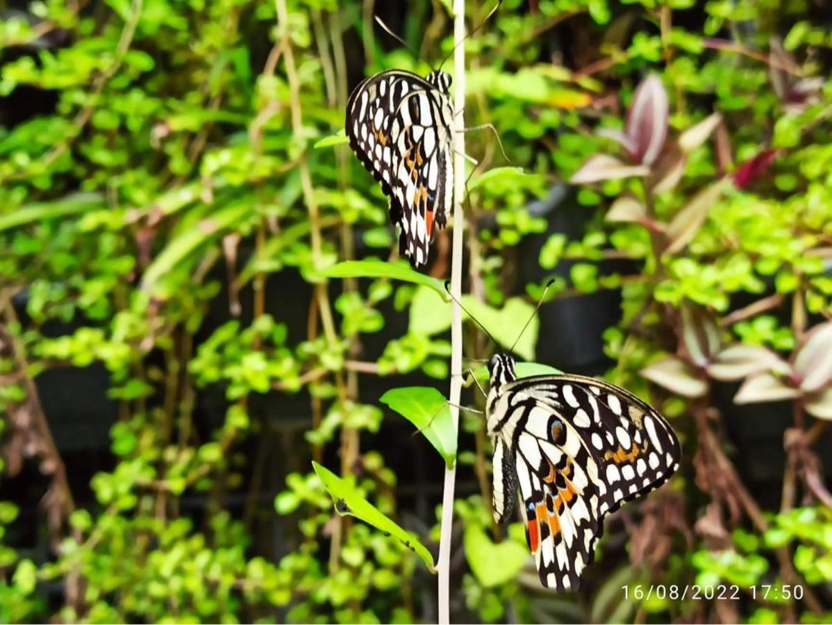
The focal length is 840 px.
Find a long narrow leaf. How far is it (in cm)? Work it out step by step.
Pixel: (369, 512)
Edges: (312, 466), (435, 567)
Apparent size = √((435 - 312)² + (567 - 466)²) = 159 px
True size ≈ 3.4 cm
Depth = focal length · true size / apparent size = 840 · 3.4 / 159 = 18.0 cm
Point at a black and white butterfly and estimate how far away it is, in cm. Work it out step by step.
Pixel: (571, 460)
Edges: (561, 376), (578, 585)
Apparent size = √((578 - 561)² + (585 - 376)²) = 210 px
True size ≈ 4.9 cm
Depth = focal length · true size / apparent size = 840 · 4.9 / 210 = 19.6 cm
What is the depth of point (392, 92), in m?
0.187
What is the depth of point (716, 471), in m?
0.310
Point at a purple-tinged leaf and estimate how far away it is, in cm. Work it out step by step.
Pixel: (648, 121)
Edges: (643, 164), (652, 74)
Apparent size = √((652 - 643)² + (164 - 74)²) = 90 px
True size ≈ 3.4 cm
Depth = focal length · true size / apparent size = 840 · 3.4 / 90 = 31.7 cm
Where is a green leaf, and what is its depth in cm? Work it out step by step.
Pixel: (383, 272)
Edges: (322, 271), (444, 284)
Apparent size = √((444 - 322)² + (284 - 271)²) = 123 px
True size ≈ 2.7 cm
Depth = focal length · true size / apparent size = 840 · 2.7 / 123 = 18.4 cm
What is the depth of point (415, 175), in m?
0.187
